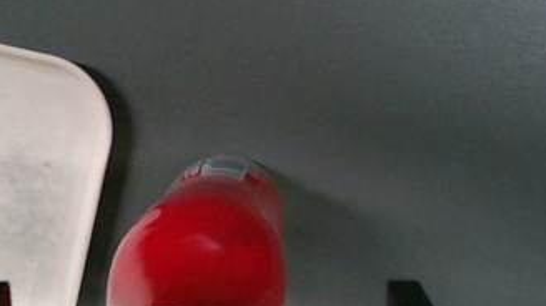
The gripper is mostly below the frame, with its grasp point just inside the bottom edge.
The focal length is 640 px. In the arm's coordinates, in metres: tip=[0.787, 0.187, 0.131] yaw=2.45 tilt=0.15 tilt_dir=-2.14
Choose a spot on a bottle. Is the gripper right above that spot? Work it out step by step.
Bottle: pixel (197, 271)
Spot straight below the gripper: (191, 294)
Gap right in the picture ≈ 0.001 m
Gap up in the picture ≈ 0.005 m
Picture right, in the arm's axes = (cos(yaw), sin(yaw)) = (cos(2.45), sin(2.45)) = (-0.770, 0.638)
Picture up, in the arm's axes = (-sin(yaw), cos(yaw)) = (-0.638, -0.770)
Move = gap right × picture right + gap up × picture up = 0.001 × (-0.770, 0.638) + 0.005 × (-0.638, -0.770) = (-0.004, -0.003) m
Goal = tip + move = (0.787, 0.187) + (-0.004, -0.003) = (0.783, 0.184) m
Distance to move = √((-0.004)² + (-0.003)²) = 0.005 m
Lined up (within 0.02 m)? 0.005 < 0.02, so yes
